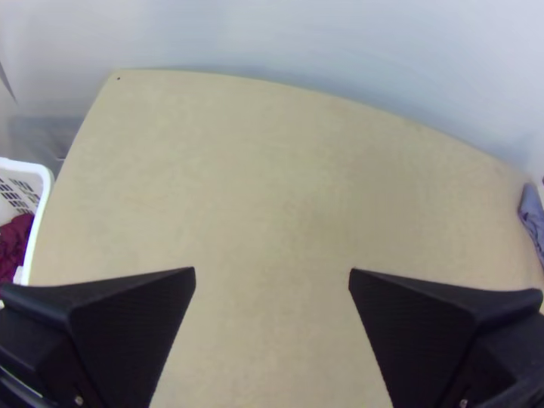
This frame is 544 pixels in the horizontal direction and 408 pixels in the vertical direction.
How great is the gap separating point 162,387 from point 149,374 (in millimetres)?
243

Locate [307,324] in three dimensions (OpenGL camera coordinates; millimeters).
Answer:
(43, -144, -286)

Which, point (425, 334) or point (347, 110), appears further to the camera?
point (347, 110)

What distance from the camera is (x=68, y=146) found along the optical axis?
0.600 meters

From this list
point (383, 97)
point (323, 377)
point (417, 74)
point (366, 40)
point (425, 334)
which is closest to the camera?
point (425, 334)

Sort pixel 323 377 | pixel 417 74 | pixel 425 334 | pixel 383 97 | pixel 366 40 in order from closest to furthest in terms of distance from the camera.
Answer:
1. pixel 425 334
2. pixel 323 377
3. pixel 366 40
4. pixel 417 74
5. pixel 383 97

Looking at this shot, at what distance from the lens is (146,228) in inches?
11.65

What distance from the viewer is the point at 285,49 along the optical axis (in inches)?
14.96

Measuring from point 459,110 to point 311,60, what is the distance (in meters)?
0.353

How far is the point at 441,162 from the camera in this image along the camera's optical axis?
432 millimetres

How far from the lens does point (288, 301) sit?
0.293m

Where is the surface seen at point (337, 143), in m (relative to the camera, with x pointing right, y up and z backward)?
(0.103, 0.096, -0.395)

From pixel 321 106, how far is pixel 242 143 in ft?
0.524

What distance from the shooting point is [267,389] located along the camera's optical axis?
9.76 inches

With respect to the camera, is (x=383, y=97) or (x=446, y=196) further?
(x=383, y=97)

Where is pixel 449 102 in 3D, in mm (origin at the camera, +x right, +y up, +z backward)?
(380, 219, -431)

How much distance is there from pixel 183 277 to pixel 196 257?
212 mm

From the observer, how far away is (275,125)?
38.7cm

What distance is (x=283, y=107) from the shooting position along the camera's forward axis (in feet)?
1.326

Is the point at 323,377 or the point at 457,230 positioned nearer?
the point at 323,377

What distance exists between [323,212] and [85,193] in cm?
33.2

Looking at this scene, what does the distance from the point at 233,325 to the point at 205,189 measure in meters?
0.172

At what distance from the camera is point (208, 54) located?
0.389m
